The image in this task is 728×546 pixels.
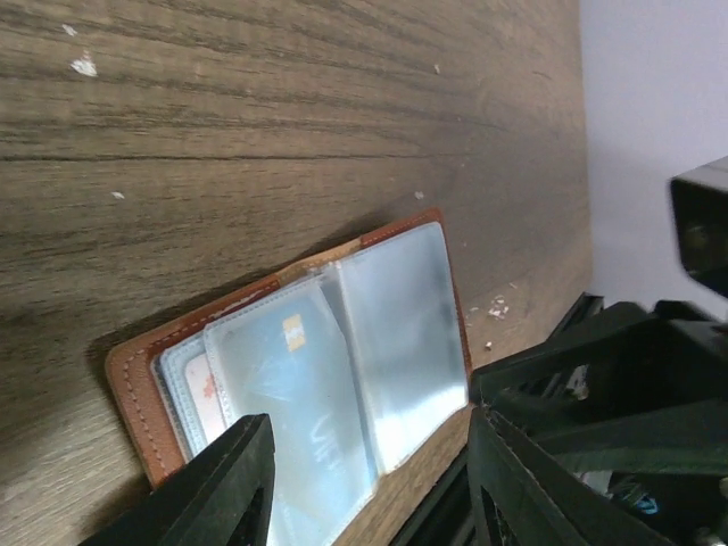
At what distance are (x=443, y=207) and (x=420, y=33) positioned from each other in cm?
9.3

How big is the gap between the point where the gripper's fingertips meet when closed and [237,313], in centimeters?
5.6

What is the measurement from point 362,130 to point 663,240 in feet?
1.939

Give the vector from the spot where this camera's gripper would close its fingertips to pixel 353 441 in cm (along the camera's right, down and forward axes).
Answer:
(-0.6, 2.8, 7.4)

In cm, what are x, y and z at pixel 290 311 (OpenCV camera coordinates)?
(-2.5, 1.1, 14.4)

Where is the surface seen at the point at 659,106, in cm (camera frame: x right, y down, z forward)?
(38.4, -22.6, 58.3)

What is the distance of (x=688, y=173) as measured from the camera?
0.492ft

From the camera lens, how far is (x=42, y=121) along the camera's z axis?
0.098m

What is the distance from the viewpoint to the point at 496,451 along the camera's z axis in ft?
0.239

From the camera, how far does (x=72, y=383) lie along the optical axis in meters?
0.102

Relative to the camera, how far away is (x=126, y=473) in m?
0.112

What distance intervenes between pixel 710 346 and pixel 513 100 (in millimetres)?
262

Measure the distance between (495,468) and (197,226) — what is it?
0.334 feet

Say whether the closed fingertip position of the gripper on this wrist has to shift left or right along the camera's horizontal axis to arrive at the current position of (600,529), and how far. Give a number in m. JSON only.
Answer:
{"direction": "right", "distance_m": 0.027}

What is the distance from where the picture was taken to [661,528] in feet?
0.491

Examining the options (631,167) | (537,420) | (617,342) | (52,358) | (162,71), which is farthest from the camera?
(631,167)

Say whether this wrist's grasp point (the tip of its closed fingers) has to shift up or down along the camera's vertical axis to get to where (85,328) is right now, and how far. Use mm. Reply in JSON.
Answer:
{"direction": "up", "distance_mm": 23}

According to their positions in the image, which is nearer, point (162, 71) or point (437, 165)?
point (162, 71)

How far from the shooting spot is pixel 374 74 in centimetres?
20.1

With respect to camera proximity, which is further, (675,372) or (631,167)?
(631,167)

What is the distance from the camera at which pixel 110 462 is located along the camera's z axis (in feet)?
0.357

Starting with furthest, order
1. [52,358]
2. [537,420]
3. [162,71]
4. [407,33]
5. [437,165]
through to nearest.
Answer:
[437,165], [407,33], [537,420], [162,71], [52,358]

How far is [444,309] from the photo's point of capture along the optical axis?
223 millimetres

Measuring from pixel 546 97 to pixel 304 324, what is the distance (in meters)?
0.400

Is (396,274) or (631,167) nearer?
(396,274)

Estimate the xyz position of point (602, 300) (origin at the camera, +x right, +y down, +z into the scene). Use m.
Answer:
(0.358, 0.037, 0.678)
